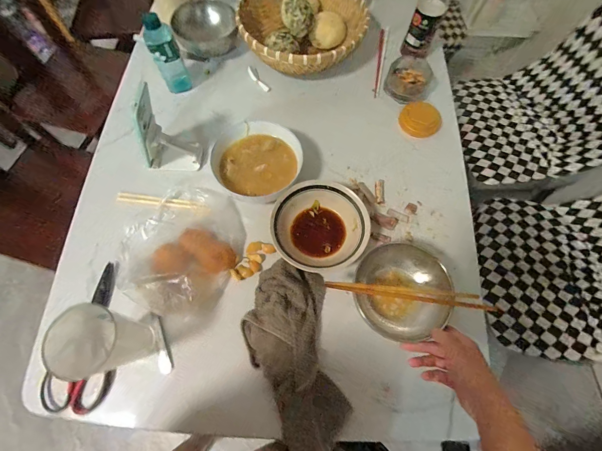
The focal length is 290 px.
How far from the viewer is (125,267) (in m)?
0.52

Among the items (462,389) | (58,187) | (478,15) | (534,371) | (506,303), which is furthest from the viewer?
(478,15)

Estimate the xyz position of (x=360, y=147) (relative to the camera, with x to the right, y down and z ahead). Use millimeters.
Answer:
(132, -174, 650)

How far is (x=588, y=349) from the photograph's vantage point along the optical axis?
0.77 meters

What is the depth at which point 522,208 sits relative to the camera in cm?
90.3

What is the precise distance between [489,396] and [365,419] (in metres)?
0.20

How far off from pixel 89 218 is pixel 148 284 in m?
0.21

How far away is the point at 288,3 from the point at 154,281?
2.191ft

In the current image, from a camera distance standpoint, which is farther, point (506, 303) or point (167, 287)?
point (506, 303)

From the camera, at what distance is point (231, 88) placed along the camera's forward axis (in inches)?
27.53

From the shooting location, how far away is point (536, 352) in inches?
29.58

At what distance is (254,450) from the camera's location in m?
0.42

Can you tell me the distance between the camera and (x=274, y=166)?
58.5cm

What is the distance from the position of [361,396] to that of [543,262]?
28.74 inches

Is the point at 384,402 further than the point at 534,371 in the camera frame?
No

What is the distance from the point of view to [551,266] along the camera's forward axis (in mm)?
836

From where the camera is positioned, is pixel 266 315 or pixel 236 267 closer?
pixel 266 315

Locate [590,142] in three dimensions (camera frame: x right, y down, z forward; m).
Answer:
(0.875, -0.251, 0.889)

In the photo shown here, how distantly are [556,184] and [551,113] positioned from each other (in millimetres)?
253

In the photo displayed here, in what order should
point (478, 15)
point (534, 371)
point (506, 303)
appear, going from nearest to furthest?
point (506, 303)
point (534, 371)
point (478, 15)

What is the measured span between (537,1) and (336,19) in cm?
121.8

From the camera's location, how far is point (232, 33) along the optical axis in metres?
0.69

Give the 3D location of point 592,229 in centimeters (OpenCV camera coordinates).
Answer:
(84.4, 1.2, 85.1)
